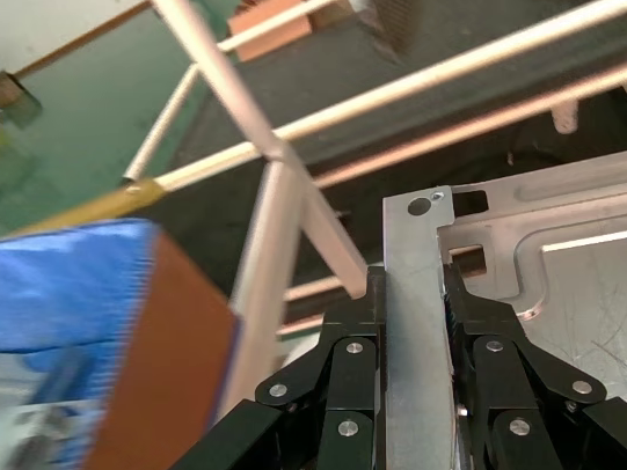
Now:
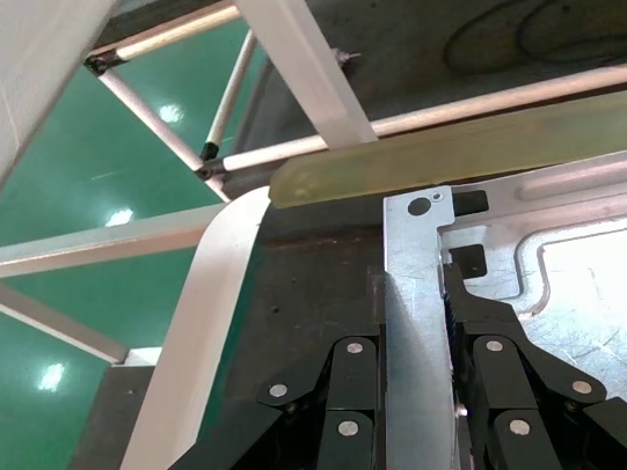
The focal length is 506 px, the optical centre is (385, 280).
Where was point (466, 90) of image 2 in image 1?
hidden
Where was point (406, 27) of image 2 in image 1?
[385, 188]
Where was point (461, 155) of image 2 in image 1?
hidden
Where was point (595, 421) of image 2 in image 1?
on the gripper
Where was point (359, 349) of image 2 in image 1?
on the gripper
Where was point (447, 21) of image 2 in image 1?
[417, 183]
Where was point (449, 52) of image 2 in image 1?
hidden
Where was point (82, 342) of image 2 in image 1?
hidden
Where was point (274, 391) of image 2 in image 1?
on the gripper
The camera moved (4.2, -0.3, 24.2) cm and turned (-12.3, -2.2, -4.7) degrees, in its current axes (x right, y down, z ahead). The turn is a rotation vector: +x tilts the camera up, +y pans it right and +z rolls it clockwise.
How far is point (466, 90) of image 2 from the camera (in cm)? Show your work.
Same point in image 1: hidden, so can't triangulate
Depth by eye ≈ 91.5 cm
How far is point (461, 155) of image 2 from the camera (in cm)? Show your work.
Same point in image 1: hidden, so can't triangulate
Depth by eye ≈ 28.1 cm
